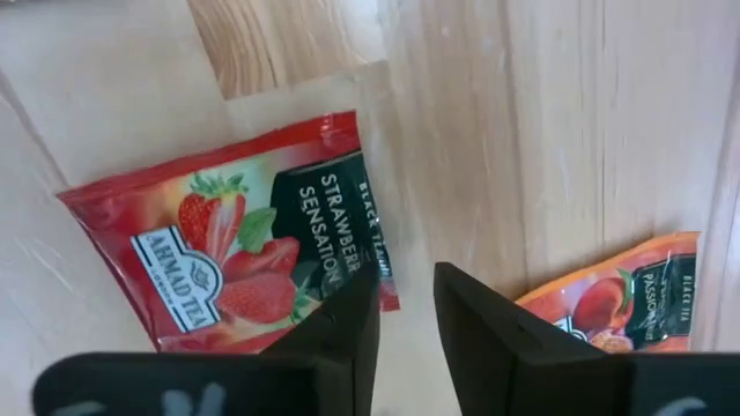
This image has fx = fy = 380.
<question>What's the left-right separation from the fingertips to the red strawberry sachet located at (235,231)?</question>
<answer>46 millimetres to the left</answer>
